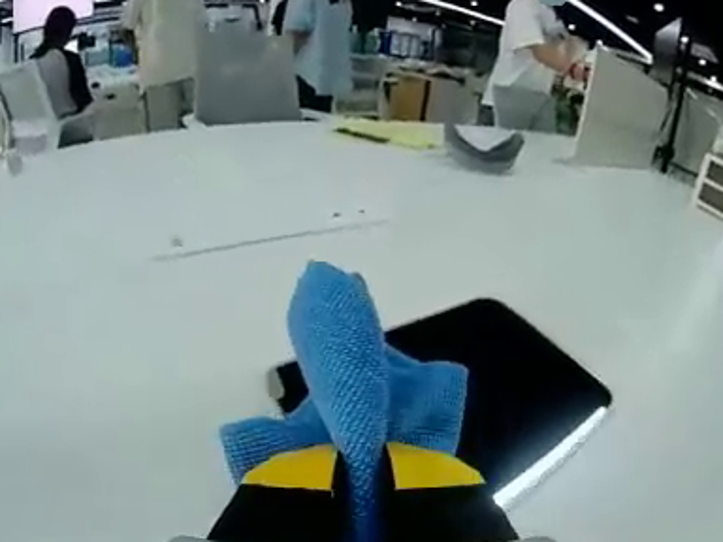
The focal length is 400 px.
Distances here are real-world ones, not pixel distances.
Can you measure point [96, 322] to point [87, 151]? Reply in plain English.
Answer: Somewhere around 63.6cm.
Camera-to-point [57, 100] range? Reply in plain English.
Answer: 139.8cm.
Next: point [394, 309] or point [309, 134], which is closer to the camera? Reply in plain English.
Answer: Point [394, 309] is nearer the lens.
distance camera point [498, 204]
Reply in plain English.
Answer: It's roughly 62.1cm from the lens.
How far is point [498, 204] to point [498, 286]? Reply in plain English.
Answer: Somewhere around 26.7cm.
